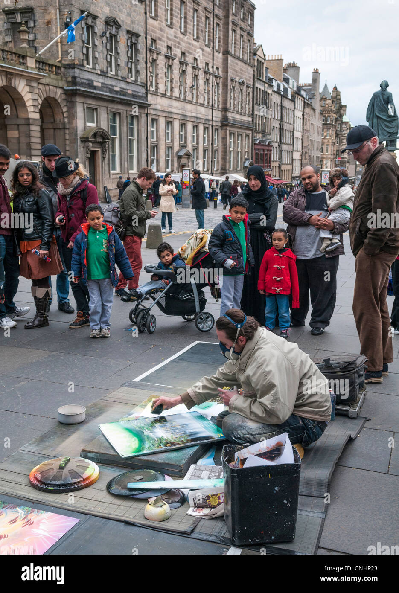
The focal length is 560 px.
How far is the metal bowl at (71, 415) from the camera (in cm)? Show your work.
Opposite edges: (57, 414), (85, 414)
True size ~ 23.5 cm
Apparent size = 85 - 57 = 28 px
Depth = focal length * true size / apparent size = 560 * 23.5 / 28 = 470.0 cm
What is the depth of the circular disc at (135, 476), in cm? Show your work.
Opposite edges: (109, 480), (164, 480)
True size ~ 37.5 cm
Apparent size = 164 - 109 = 55 px
Depth = focal length * true size / apparent size = 560 * 37.5 / 55 = 381.8 cm
